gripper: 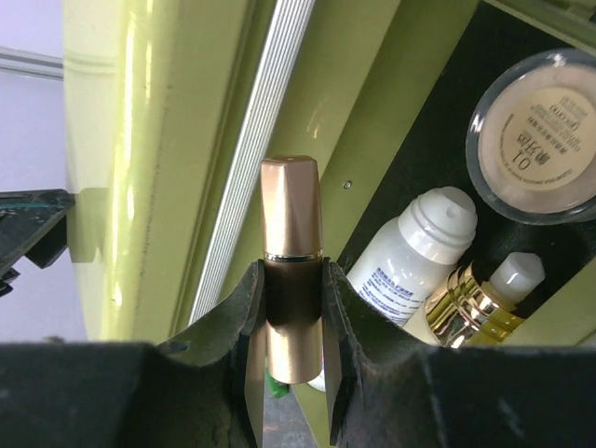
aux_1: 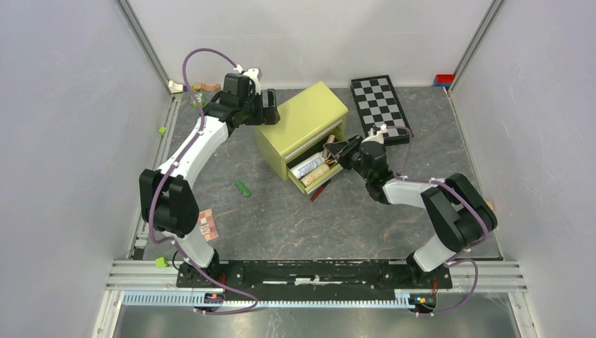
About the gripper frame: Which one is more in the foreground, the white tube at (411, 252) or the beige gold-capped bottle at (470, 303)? beige gold-capped bottle
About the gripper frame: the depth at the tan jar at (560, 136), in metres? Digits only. 0.140
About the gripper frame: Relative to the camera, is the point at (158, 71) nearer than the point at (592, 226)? yep
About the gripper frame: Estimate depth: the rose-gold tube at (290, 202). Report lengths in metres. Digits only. 0.123
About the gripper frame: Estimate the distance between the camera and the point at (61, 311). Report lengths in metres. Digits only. 0.679
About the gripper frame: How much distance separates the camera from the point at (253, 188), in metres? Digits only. 0.173
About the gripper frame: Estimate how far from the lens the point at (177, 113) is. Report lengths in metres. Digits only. 0.133
